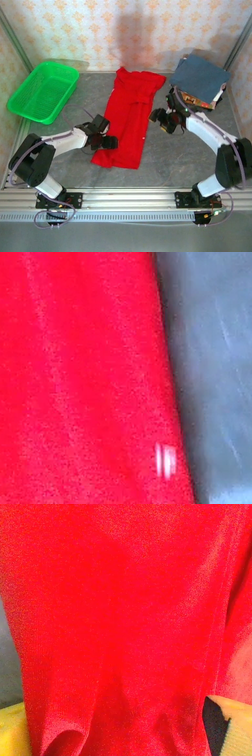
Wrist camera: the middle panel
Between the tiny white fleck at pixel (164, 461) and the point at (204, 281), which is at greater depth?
tiny white fleck at pixel (164, 461)
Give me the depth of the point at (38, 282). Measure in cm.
20.1
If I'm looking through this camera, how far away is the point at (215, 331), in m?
0.184
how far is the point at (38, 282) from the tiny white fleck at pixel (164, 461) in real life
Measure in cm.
8.8
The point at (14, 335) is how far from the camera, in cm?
23.1
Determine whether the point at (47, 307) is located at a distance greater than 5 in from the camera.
yes
